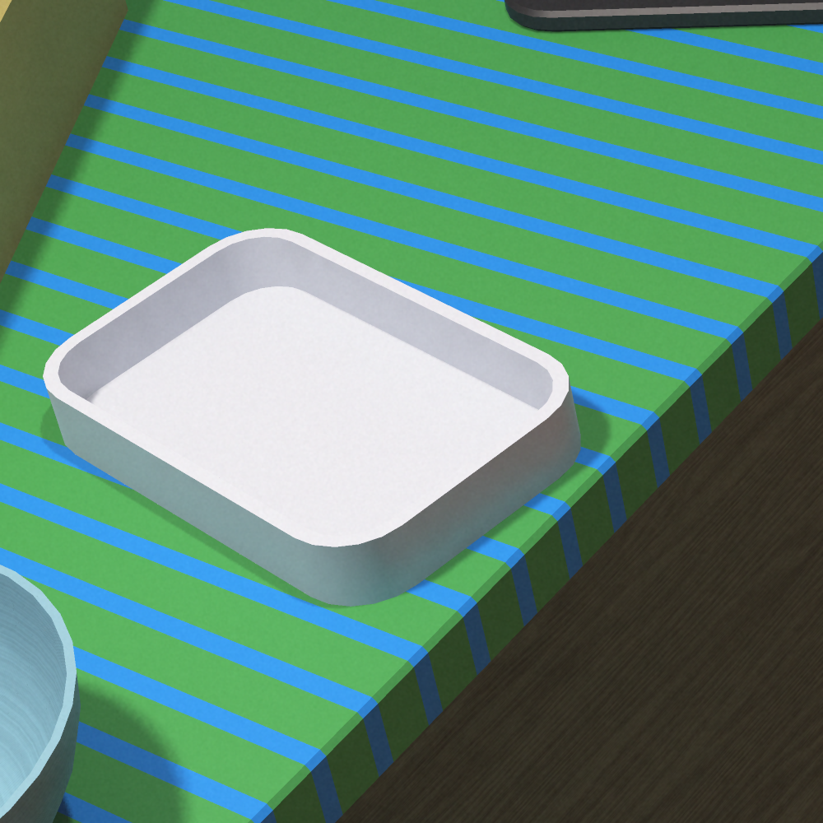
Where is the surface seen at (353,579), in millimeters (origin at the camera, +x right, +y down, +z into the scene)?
(-19, 55, 1045)

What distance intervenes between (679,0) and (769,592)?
0.753m

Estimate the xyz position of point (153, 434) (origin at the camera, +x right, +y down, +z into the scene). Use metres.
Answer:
(-0.092, 0.008, 1.143)

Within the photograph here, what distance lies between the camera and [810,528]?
2027 millimetres

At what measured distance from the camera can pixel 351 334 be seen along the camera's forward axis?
1.169 m

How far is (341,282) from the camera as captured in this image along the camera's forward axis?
3.842 ft

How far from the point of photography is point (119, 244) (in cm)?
125.2

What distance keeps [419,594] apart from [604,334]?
5.71 inches

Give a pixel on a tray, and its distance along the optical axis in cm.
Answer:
(314,414), 113.4 cm

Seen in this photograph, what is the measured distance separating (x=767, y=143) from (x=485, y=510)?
23.6 centimetres

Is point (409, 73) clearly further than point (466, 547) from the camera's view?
Yes

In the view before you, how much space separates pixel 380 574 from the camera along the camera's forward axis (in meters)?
1.045

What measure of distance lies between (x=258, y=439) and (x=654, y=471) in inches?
5.53

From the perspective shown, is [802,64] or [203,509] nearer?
[203,509]

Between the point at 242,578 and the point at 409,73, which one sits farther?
the point at 409,73

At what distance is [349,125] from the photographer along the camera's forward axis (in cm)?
128.9

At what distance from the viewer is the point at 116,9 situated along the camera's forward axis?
138.5 cm

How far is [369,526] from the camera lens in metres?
1.078
